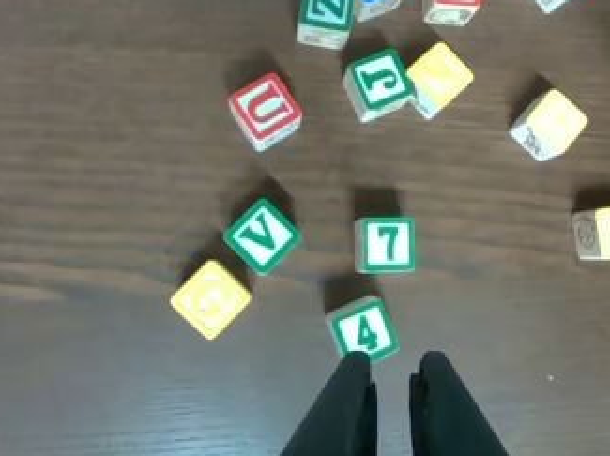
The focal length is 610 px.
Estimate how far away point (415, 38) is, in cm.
39.1
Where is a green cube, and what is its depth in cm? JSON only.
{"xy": [261, 237], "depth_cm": 32.4}
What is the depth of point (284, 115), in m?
0.337
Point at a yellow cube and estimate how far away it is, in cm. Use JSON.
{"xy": [211, 299], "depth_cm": 31.5}
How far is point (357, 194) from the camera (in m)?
0.369
